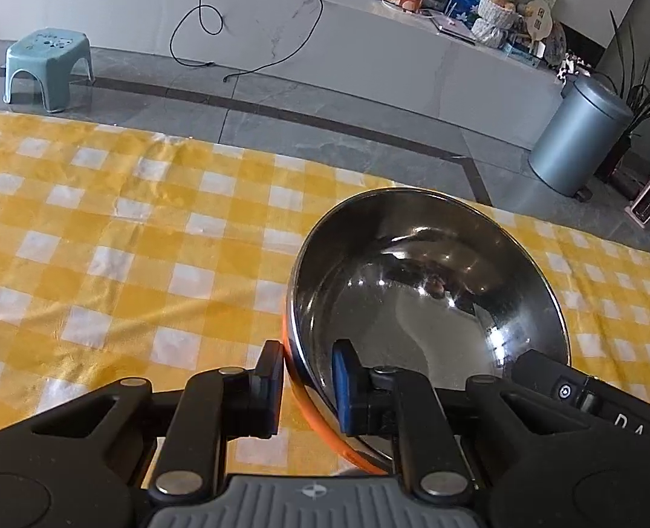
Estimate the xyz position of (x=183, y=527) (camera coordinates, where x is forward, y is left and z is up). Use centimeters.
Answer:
(5.1, 1.9, -3.5)

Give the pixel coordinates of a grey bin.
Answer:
(580, 143)

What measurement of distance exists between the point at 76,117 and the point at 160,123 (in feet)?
0.74

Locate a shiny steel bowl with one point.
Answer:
(426,288)

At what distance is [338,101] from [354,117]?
0.09 m

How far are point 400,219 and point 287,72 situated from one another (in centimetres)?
125.8

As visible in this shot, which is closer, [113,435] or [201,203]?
[113,435]

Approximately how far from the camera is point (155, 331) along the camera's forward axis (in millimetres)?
275

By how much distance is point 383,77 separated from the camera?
4.389 feet

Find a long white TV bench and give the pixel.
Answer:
(251,4)

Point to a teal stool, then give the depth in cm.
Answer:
[48,68], 86.5 cm

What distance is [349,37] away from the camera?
123.2 cm

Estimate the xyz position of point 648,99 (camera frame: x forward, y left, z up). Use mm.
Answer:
(1369, -1296, 634)

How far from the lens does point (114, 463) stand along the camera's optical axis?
6.8cm

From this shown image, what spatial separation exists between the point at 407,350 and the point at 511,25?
1537mm

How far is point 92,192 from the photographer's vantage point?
0.33 m

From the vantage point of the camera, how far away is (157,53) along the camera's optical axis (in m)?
1.23

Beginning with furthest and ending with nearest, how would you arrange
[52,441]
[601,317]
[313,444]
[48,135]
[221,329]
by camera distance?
[601,317]
[48,135]
[221,329]
[313,444]
[52,441]

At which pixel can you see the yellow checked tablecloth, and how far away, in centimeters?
(69, 264), 28.4 centimeters

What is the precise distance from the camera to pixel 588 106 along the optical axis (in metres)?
1.22

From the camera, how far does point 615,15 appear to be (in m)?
1.32

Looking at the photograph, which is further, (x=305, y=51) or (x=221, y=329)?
(x=305, y=51)
